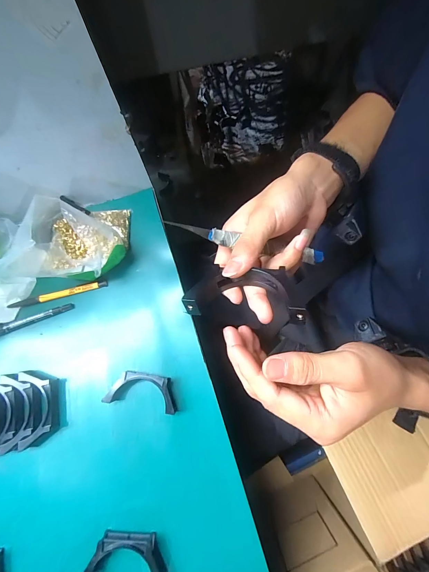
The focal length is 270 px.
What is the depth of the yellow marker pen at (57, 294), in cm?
39.7
